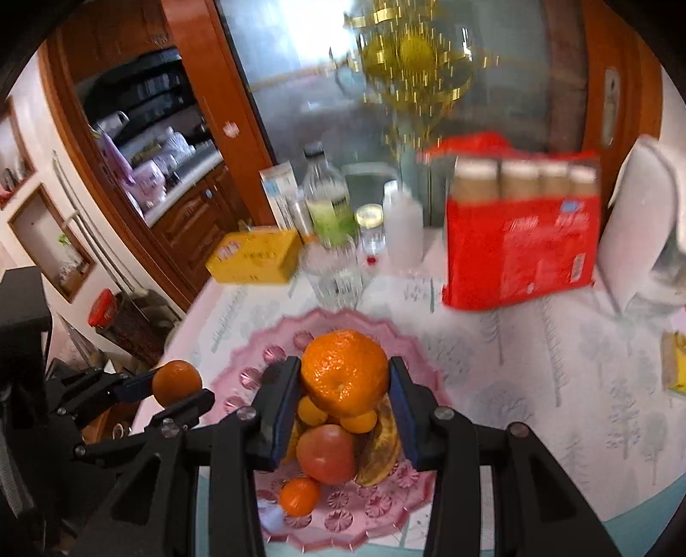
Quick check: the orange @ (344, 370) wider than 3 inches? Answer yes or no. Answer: No
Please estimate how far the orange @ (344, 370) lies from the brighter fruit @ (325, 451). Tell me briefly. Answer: Looks like 6.6 inches.
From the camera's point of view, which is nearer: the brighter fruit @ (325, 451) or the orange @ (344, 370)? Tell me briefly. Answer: The orange, by the look of it.
